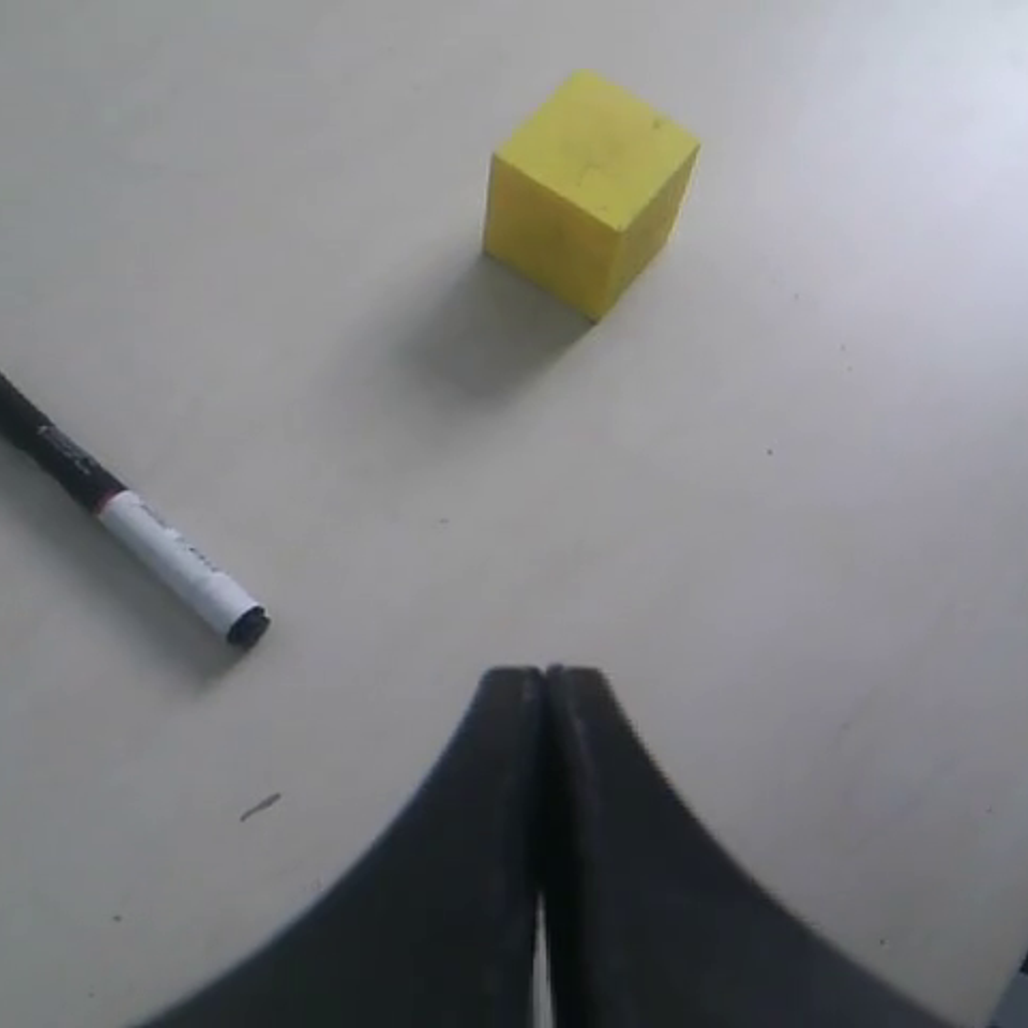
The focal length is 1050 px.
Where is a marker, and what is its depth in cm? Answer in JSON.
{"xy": [215, 598], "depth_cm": 35.2}
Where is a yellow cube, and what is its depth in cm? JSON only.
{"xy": [592, 172], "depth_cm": 38.8}
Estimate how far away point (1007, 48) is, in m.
0.53
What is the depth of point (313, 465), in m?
0.39
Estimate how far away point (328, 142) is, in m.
0.47
